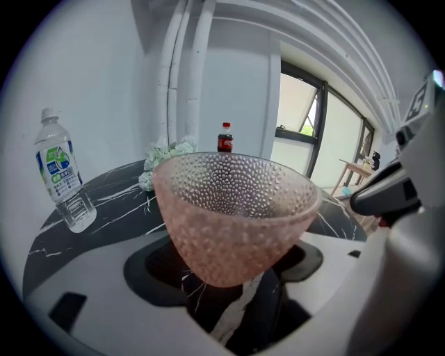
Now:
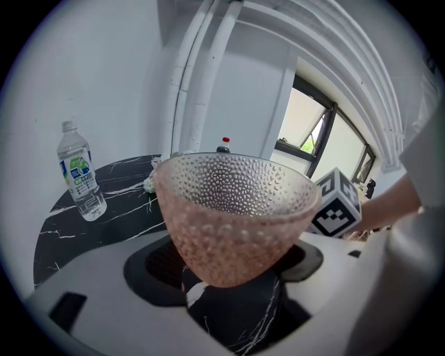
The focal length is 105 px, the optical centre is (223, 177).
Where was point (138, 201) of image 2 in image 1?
[134, 203]
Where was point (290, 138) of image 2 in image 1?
[288, 125]
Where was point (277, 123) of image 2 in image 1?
[273, 110]
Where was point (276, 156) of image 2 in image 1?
[277, 145]
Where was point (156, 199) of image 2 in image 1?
[154, 198]
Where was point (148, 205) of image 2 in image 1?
[146, 205]
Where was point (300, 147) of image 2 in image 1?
[300, 131]
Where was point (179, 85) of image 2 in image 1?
[168, 85]
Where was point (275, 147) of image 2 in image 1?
[276, 135]
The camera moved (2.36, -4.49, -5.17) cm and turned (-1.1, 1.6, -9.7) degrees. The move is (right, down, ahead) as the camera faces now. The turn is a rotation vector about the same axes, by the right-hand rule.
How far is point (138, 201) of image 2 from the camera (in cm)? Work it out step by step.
In image 1: (134, 203)
Lens distortion: too large to triangulate
Depth by eye ≈ 21.9 cm
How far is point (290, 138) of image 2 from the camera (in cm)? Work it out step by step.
In image 1: (288, 125)
Lens distortion: too large to triangulate
Depth by eye ≈ 132.2 cm
